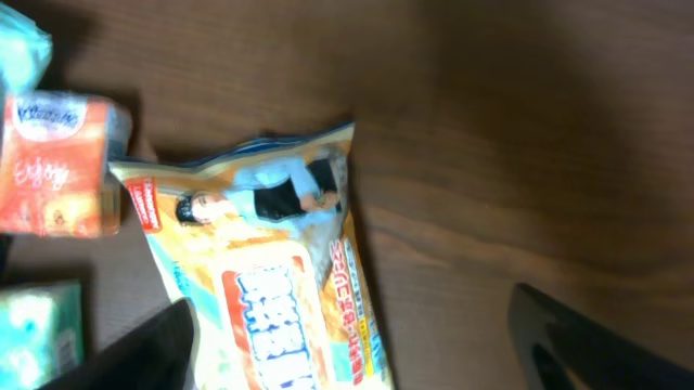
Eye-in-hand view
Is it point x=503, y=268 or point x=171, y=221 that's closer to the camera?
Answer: point x=171, y=221
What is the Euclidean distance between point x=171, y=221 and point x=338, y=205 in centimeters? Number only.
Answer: 8.5
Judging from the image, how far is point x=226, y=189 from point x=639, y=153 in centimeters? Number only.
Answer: 27.2
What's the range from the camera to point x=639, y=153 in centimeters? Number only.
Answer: 24.1
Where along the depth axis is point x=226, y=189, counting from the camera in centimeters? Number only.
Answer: 17.7
